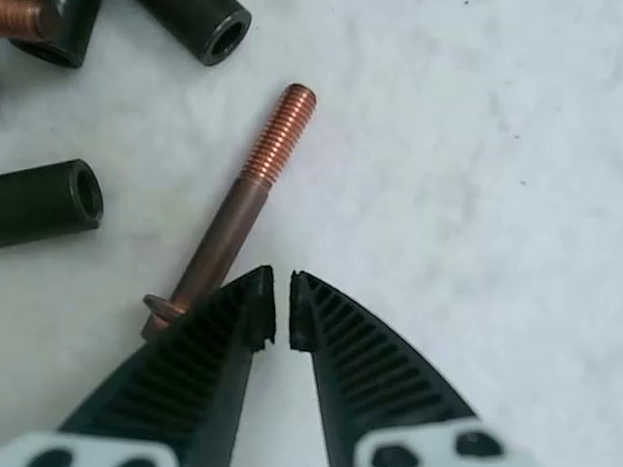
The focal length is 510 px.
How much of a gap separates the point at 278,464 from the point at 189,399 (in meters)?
0.052

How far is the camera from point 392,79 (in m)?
0.141

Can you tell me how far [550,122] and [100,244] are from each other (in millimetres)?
126

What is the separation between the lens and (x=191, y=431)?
0.085 m

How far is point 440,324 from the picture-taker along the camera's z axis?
136 mm

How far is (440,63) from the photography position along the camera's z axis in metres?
0.142

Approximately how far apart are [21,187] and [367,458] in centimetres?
9.8

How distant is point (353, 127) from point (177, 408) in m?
0.085

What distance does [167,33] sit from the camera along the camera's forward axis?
5.56 inches

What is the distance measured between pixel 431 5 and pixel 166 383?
0.392 ft

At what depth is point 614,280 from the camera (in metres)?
0.138

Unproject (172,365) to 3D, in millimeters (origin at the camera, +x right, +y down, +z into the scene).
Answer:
(-27, 25, 99)

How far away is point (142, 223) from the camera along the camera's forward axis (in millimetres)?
136

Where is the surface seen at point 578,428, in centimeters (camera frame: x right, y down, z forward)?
(7.1, 5.2, 13.8)

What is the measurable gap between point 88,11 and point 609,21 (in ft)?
0.469

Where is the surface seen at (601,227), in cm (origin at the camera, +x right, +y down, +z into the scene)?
(7.8, -0.2, 14.0)

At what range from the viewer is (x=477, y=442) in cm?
7.9

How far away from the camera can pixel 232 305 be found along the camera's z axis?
0.117 m
